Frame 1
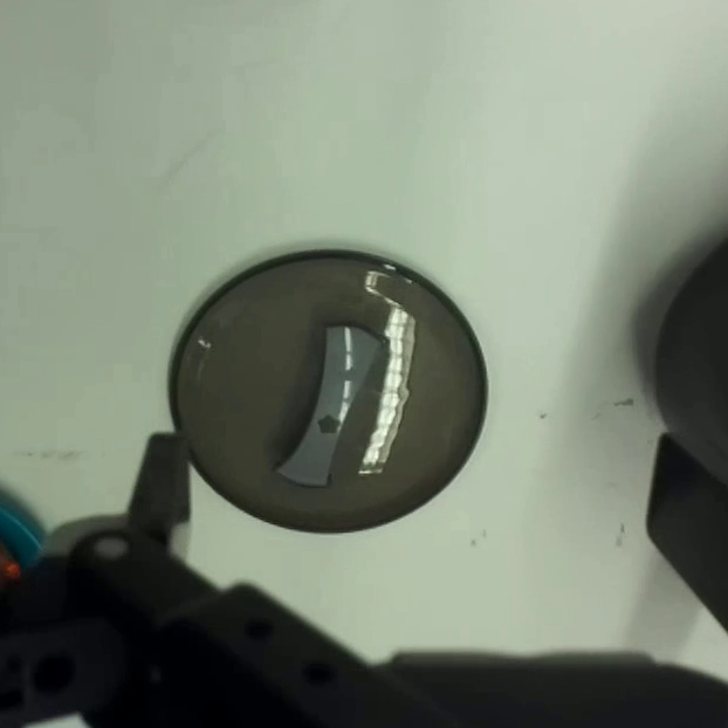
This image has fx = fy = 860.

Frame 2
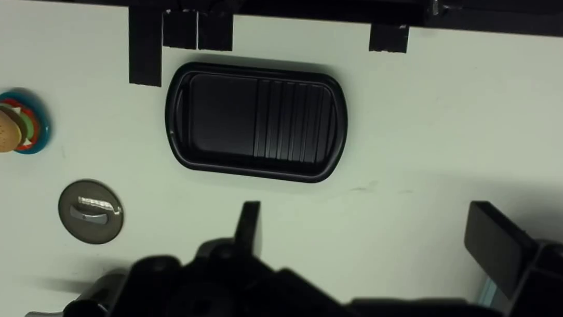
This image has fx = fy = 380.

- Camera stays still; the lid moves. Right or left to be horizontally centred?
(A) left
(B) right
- (B)
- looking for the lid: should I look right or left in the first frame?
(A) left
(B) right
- (A)
